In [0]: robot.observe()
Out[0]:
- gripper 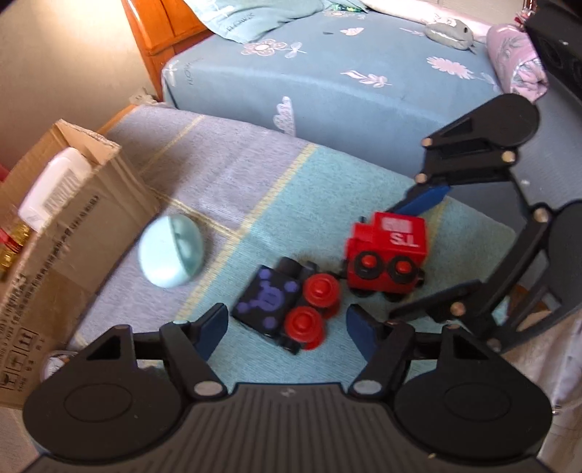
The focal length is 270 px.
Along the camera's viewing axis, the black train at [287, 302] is 5.6 inches out.
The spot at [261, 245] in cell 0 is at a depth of 7.7 inches.
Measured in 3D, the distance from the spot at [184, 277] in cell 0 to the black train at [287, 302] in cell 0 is 3.0 inches.
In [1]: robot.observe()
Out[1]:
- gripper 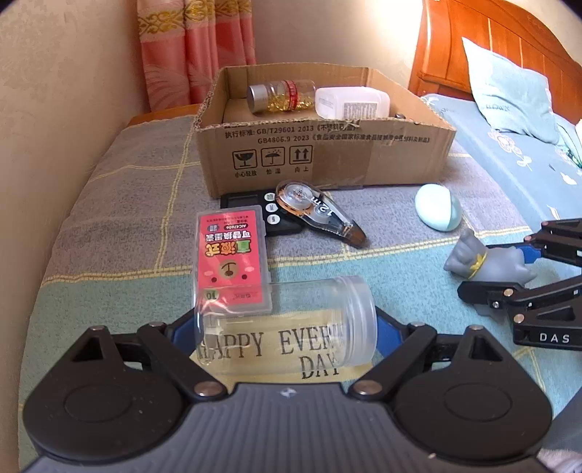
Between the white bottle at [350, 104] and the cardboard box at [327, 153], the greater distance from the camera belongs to the white bottle.
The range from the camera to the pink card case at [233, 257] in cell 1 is 7.6 inches.
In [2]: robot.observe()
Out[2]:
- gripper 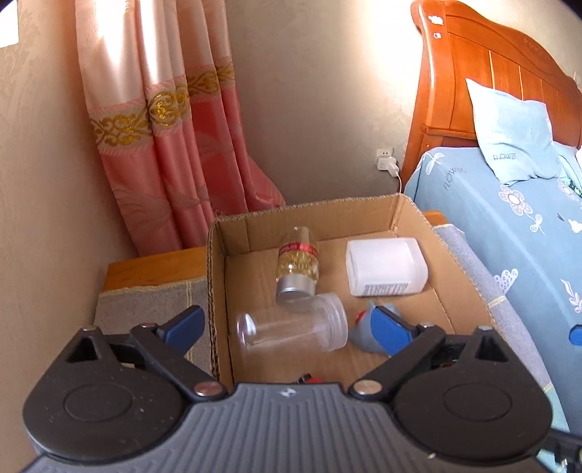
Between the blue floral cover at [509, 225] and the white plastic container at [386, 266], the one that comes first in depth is the white plastic container.
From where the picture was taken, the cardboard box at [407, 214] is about 13.2 inches away.
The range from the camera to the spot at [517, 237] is 21.2 inches.
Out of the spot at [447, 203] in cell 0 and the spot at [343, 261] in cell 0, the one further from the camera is the spot at [447, 203] in cell 0.
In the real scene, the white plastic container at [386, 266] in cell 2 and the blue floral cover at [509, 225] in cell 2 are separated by 23.6 inches, point to point.
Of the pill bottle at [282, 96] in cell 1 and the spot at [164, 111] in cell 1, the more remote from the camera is the spot at [164, 111] in cell 1.
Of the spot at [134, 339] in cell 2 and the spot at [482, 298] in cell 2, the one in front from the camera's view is the spot at [134, 339] in cell 2.
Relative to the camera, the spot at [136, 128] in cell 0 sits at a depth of 12.3 inches.
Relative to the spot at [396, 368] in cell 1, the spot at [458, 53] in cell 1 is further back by 26.0 inches.
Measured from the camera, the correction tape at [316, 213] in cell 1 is 8.7 inches away.
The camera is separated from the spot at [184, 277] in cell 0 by 6.8 inches.
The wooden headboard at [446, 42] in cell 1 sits 27.8 inches from the camera.
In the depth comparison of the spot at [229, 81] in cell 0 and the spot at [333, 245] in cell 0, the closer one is the spot at [333, 245] in cell 0.
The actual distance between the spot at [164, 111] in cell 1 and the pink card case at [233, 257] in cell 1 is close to 14.6 inches.
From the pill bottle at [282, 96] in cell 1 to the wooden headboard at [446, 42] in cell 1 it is 37.3 inches.
